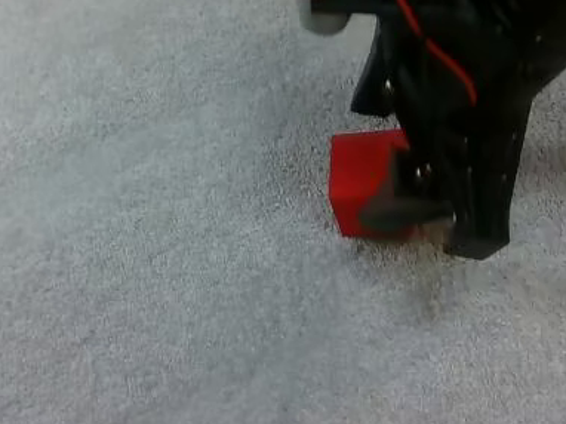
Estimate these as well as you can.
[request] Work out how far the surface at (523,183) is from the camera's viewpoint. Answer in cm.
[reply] approx. 46.8 cm
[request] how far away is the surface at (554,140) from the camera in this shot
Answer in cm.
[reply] approx. 47.6 cm
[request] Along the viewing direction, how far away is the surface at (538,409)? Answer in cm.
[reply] approx. 40.5 cm
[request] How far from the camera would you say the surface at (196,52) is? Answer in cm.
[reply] approx. 57.1 cm
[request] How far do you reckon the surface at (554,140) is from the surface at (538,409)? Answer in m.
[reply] approx. 0.150 m
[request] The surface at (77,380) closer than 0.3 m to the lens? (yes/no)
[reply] no
